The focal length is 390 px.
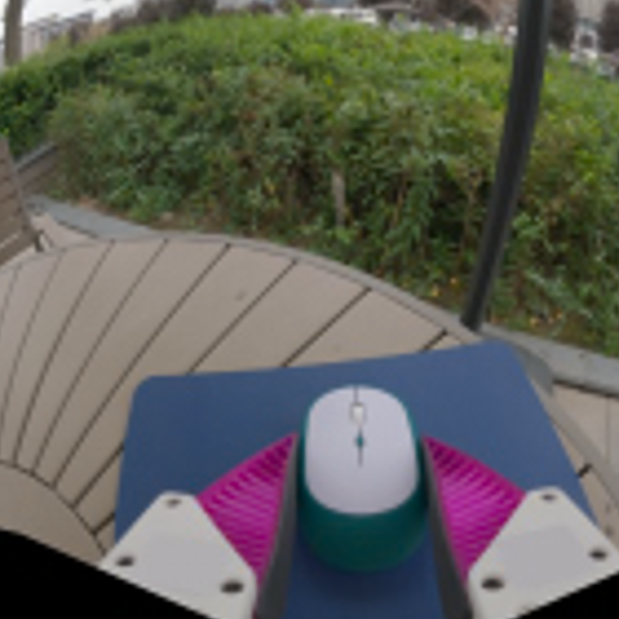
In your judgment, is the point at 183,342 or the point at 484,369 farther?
the point at 183,342

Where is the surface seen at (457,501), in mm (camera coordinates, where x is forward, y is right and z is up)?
(104, 44, -61)

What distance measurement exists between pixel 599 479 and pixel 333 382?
17.8cm

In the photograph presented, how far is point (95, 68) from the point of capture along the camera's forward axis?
233.0cm

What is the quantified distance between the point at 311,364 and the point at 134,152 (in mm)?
2067

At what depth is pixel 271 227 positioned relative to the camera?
5.130ft

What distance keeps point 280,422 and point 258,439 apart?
17 mm

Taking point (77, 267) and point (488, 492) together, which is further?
point (77, 267)

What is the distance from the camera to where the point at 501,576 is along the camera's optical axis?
62 mm

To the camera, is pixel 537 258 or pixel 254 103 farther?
pixel 254 103

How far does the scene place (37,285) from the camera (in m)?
0.331

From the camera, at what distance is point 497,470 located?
18.0 centimetres

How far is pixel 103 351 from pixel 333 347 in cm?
17.5

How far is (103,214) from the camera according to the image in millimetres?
1916

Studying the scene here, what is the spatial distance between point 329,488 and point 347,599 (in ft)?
0.231

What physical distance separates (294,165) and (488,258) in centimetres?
106.2

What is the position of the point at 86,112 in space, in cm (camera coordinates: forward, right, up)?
(178.5, -138.6, 113.0)

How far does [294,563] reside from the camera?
15.4cm

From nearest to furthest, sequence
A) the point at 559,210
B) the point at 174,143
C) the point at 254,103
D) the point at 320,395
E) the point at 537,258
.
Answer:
the point at 320,395, the point at 559,210, the point at 537,258, the point at 254,103, the point at 174,143

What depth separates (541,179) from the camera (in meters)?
1.085

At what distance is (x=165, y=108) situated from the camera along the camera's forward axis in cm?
189.9

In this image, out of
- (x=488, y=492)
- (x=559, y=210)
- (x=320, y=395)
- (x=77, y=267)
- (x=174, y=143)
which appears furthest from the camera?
(x=174, y=143)

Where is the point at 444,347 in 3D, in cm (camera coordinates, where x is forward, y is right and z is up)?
(25.5, 9.2, -2.6)
